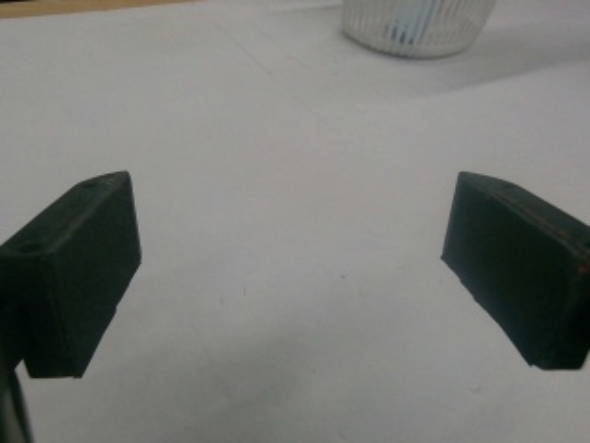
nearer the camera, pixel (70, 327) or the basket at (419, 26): pixel (70, 327)
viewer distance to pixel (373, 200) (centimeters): 20.8
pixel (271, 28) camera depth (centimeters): 34.6
